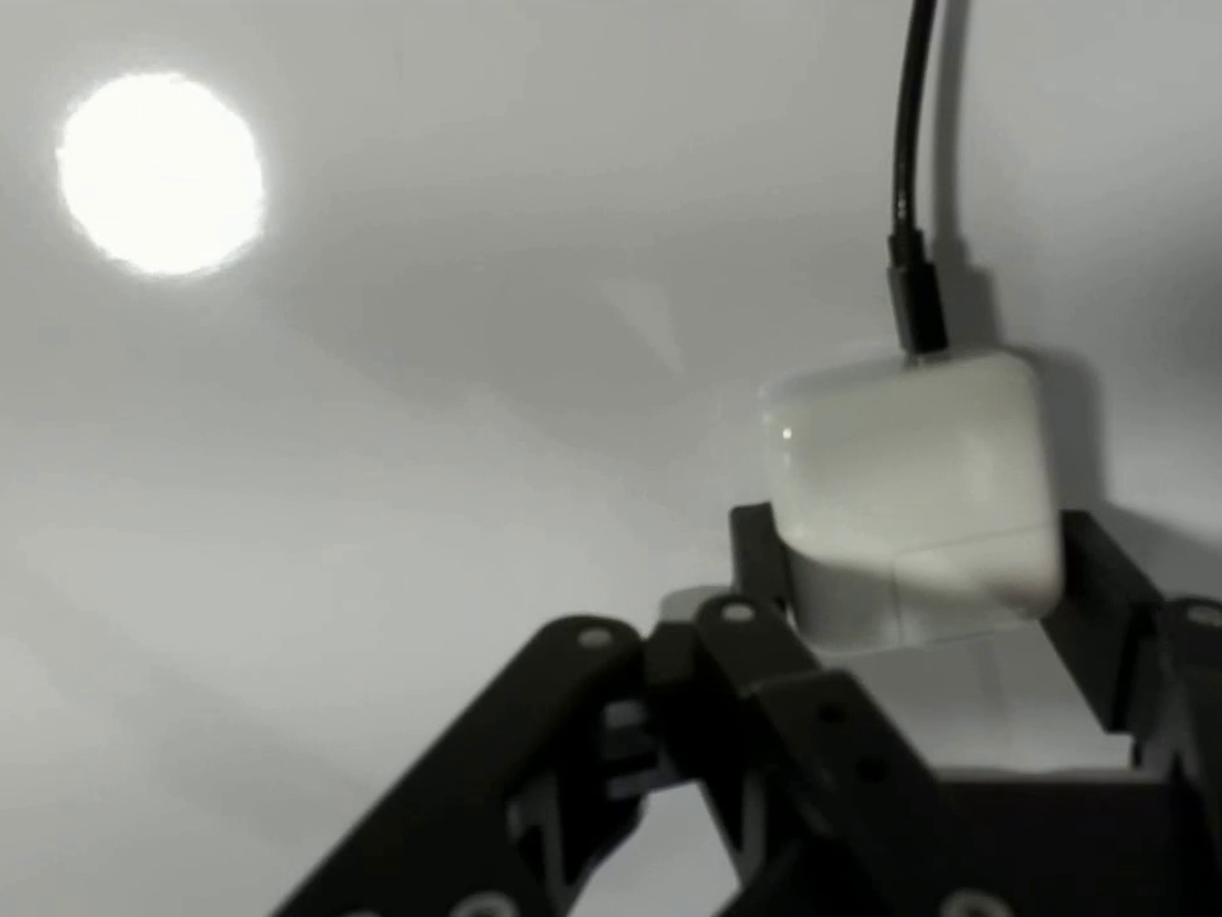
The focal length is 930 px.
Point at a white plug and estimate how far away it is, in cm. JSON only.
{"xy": [905, 454], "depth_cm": 15.1}
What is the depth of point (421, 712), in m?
0.186
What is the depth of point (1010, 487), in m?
0.151
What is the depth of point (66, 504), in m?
0.178
